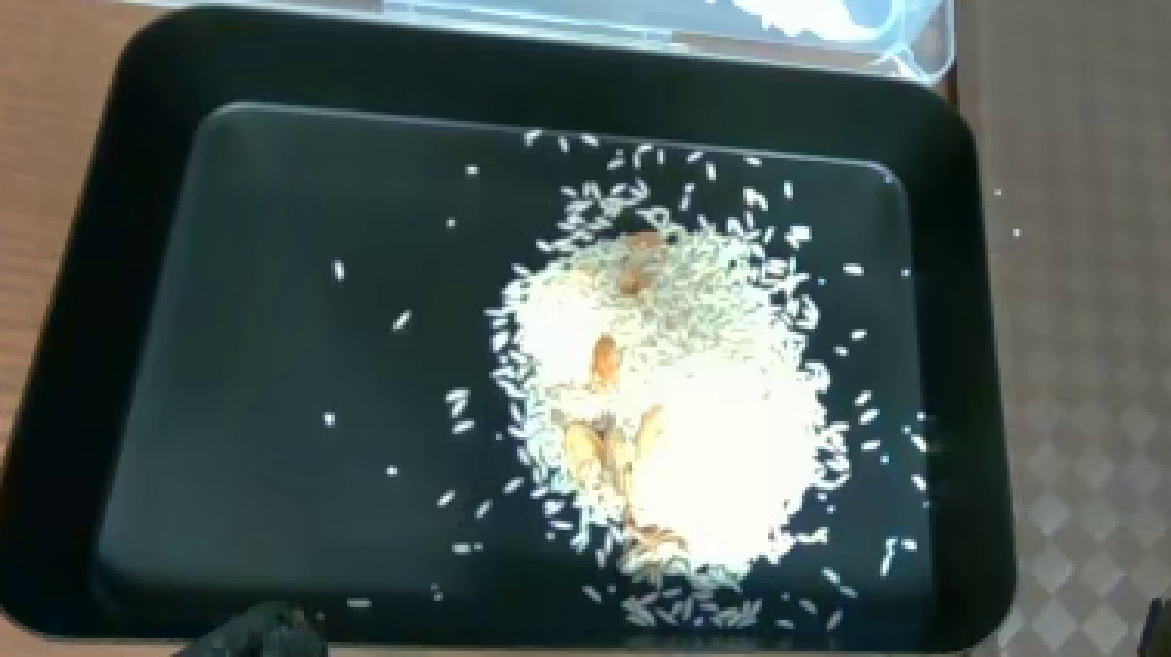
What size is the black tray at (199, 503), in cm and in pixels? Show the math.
Real span ≈ 27.5 cm
Opposite edges: (47, 321), (988, 343)
Span in pixels = √((988 - 47)² + (343 - 321)²) = 941 px
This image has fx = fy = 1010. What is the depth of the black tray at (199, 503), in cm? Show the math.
Distance from the camera = focal length · real span / span in pixels = 1010 · 27.5 / 941 = 29.5 cm
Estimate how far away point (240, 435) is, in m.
0.30
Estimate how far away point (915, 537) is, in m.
0.33
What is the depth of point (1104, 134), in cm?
40.0
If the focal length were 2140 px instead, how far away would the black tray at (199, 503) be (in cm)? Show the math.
Distance from the camera = focal length · real span / span in pixels = 2140 · 27.5 / 941 = 62.5 cm
